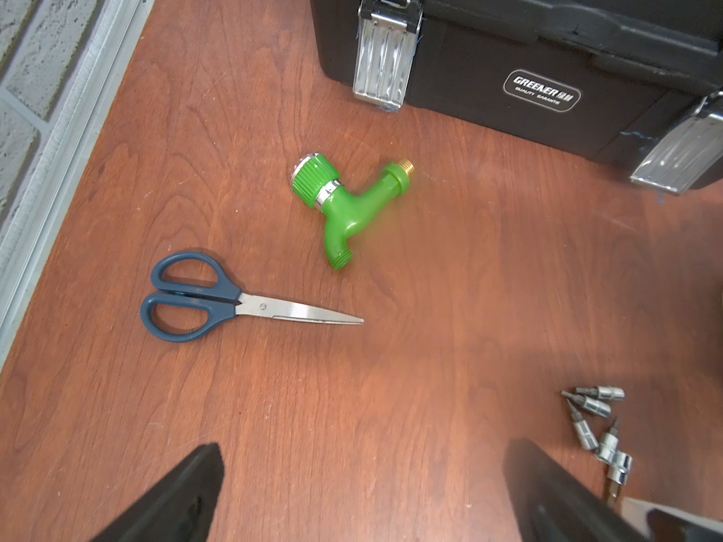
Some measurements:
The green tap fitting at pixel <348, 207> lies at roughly 24.6 centimeters from the camera.
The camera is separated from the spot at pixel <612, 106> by 24.2 centimeters.
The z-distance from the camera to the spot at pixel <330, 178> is 24.3 centimeters.
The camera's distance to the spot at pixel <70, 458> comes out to 20.8 centimeters.
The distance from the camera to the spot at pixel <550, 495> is 7.0 centimeters.
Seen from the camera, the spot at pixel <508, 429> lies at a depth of 22.4 centimeters.
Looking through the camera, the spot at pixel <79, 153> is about 30.4 centimeters away.
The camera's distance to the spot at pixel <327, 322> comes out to 24.1 centimeters.
